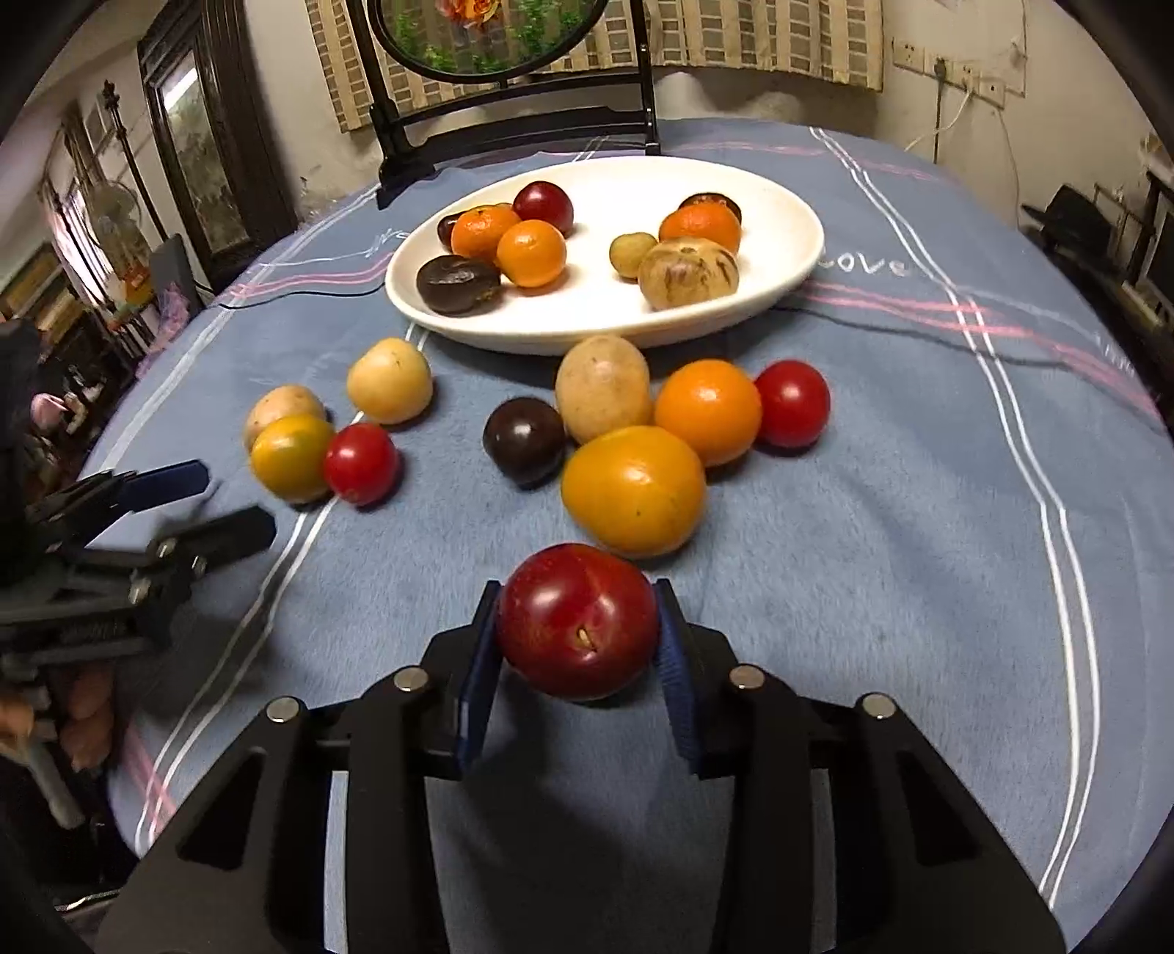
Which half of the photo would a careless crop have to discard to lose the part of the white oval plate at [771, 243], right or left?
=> right
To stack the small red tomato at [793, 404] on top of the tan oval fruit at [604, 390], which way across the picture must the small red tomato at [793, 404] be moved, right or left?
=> left
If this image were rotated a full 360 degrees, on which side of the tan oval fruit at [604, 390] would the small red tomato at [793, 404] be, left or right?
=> right
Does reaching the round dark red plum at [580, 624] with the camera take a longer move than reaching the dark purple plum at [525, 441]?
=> no
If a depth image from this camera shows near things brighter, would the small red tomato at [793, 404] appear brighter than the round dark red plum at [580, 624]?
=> no
